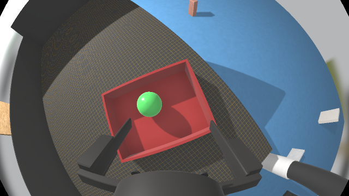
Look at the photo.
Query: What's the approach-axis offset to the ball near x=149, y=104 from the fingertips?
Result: 12.8 centimeters along the approach axis.
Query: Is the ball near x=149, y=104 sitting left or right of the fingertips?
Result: I'd say left.
